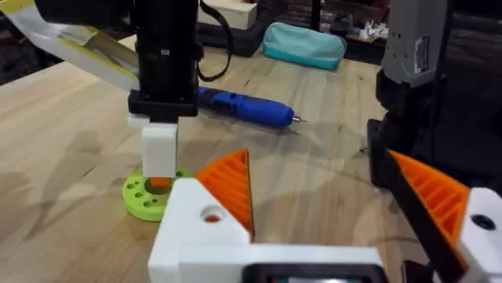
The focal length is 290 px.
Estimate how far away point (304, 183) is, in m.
0.414
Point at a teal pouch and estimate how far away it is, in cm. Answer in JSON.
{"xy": [302, 45], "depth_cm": 81.4}
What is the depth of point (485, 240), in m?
0.098
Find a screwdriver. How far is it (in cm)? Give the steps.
Position in the image: (246, 108)
Edge pixels: (246, 121), (251, 96)
Size in the image = sqrt((251 - 246)^2 + (121 - 96)^2) = 25 px
Actual size: about 4.7 cm
Depth = focal length * actual size / size in the image = 290 * 4.7 / 25 = 54.5 cm
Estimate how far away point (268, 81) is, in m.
0.707
